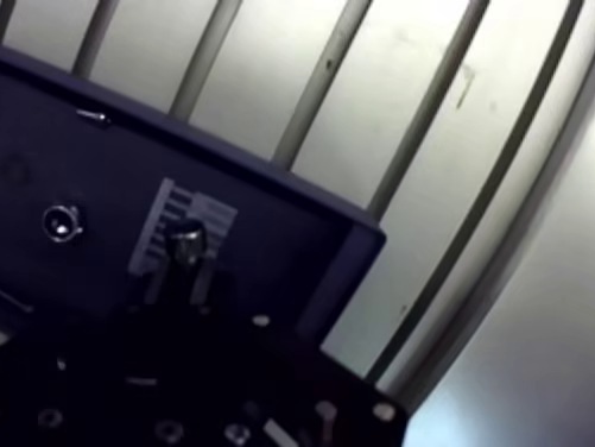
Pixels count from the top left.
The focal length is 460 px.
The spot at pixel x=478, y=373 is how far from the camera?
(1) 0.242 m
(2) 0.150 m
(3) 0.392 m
1

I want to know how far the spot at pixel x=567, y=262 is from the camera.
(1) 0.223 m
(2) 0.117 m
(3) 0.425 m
1

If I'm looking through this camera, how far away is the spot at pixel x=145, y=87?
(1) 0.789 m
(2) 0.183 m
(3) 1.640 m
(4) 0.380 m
2

